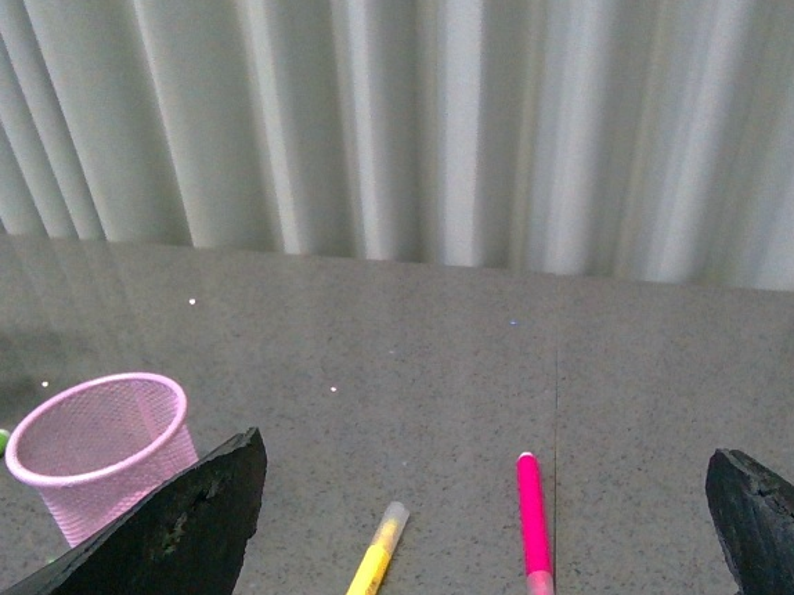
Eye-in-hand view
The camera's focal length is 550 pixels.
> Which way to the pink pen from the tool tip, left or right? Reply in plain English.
Right, that's it.
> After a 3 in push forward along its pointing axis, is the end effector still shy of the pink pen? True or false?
true
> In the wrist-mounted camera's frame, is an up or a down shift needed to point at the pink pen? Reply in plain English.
Nudge it down.
